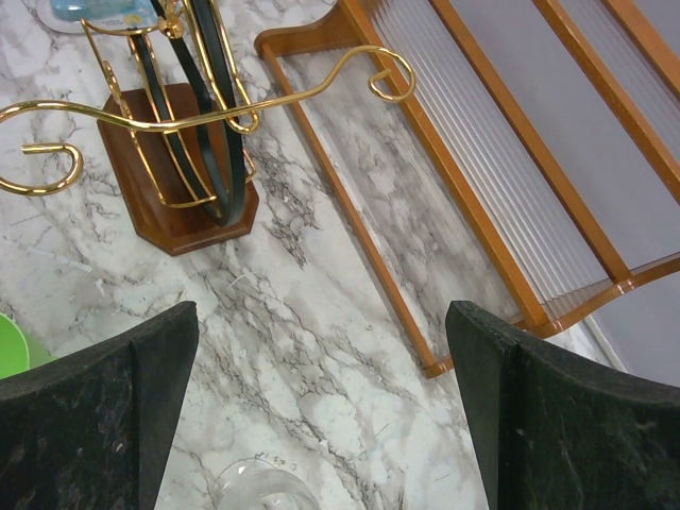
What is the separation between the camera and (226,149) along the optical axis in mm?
277

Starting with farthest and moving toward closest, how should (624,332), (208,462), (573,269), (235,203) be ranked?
1. (624,332)
2. (573,269)
3. (208,462)
4. (235,203)

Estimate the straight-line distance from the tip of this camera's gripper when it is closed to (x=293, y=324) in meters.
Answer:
0.32

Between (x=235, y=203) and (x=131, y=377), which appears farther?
(x=235, y=203)

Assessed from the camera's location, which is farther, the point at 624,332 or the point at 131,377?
the point at 624,332

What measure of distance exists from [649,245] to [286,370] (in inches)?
16.05

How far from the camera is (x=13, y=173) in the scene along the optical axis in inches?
16.84

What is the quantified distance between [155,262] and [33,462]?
0.40 metres

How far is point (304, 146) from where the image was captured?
551mm

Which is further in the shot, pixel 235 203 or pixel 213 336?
pixel 213 336

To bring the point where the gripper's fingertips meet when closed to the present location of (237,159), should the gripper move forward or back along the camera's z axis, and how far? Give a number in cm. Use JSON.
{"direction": "forward", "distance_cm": 13.1}

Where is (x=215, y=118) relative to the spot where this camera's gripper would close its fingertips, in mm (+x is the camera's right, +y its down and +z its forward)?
(-62, -93, 77)

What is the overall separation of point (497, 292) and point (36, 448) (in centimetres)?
55.3

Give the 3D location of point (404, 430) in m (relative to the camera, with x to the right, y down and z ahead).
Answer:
(0.067, 0.188, 0.452)

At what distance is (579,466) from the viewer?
0.07 metres

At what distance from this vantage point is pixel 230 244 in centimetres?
47.0

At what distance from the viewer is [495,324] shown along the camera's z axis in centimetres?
11.5

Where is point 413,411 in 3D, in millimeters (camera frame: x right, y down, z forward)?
(80, 172, 463)

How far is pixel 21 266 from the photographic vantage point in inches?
15.70

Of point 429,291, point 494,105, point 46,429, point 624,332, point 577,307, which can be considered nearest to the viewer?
point 46,429

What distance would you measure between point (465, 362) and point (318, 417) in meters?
0.34

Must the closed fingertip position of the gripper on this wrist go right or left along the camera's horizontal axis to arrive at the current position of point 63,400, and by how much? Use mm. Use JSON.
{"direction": "left", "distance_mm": 44}

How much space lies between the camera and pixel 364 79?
24.79 inches

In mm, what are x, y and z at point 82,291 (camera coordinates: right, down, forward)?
(-255, 34, 407)

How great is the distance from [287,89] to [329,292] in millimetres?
276

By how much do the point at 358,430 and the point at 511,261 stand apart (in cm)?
23.2

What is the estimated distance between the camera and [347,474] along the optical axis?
0.42m
